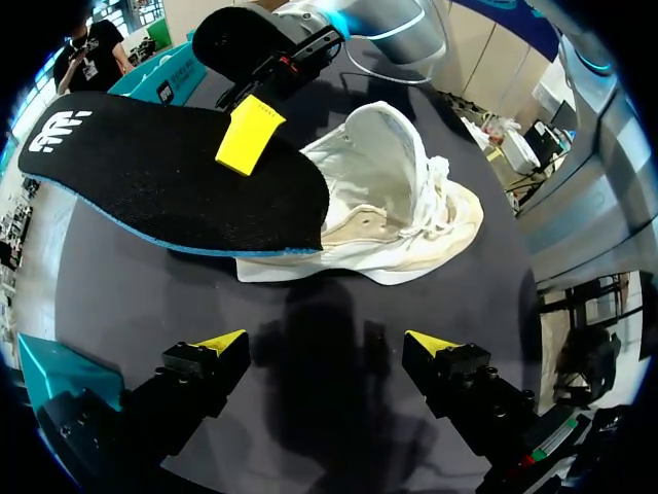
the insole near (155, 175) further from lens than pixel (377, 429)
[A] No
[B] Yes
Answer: [A] No
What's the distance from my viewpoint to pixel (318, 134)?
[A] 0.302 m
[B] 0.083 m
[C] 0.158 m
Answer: [A] 0.302 m
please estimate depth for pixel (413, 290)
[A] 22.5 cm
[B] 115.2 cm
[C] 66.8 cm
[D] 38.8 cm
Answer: [A] 22.5 cm
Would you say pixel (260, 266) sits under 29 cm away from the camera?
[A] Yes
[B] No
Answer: [A] Yes
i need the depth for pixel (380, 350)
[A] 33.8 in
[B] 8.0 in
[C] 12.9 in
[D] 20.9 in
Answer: [B] 8.0 in
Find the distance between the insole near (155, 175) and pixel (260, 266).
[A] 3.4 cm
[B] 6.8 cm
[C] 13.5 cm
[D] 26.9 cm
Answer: [C] 13.5 cm
